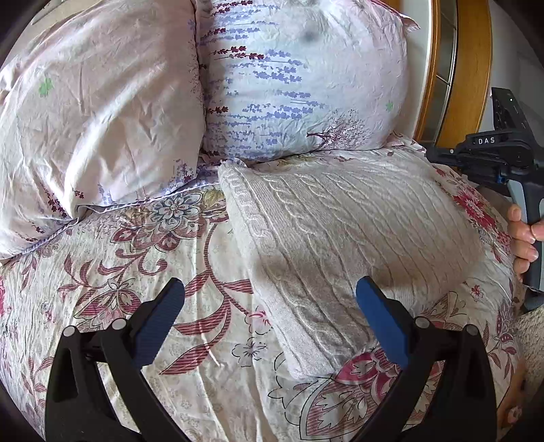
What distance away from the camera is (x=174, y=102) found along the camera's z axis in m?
0.189

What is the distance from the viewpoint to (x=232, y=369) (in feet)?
0.375

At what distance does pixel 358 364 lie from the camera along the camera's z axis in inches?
4.68

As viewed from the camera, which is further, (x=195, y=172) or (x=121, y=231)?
(x=195, y=172)

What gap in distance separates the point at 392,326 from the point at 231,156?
27.5 centimetres

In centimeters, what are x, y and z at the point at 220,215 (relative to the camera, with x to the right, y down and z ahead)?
(-5.7, -0.7, 23.2)

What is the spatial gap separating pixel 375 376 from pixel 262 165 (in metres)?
0.295

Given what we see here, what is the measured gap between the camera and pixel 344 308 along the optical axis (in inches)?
4.50

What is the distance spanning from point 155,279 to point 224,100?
22.9 centimetres

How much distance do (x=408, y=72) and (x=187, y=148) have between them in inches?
16.89

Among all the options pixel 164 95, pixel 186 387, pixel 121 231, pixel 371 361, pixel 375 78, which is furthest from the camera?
pixel 375 78

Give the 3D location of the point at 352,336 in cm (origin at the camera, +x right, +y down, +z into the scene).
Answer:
(4.8, 6.7, 10.3)

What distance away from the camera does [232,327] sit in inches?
5.57

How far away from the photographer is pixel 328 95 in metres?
0.248

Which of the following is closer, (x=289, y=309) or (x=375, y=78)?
(x=289, y=309)

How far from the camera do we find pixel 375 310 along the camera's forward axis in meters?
0.086

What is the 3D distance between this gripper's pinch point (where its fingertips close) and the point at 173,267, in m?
0.105

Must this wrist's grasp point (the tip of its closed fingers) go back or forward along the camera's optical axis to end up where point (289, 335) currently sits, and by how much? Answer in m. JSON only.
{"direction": "back", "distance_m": 0.022}

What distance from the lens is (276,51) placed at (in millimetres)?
201

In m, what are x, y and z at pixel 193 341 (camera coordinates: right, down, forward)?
(-0.057, 0.088, 0.129)

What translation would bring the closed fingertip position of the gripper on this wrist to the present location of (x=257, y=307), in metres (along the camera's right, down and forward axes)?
(-0.011, 0.032, 0.025)

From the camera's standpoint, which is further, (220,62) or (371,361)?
(220,62)

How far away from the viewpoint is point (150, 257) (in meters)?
0.187

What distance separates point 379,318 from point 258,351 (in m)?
0.088

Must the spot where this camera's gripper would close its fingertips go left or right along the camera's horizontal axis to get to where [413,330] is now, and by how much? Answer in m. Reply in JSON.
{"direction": "right", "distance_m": 0.057}

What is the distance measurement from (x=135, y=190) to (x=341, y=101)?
12.03 inches

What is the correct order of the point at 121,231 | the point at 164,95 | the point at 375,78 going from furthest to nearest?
the point at 375,78, the point at 121,231, the point at 164,95
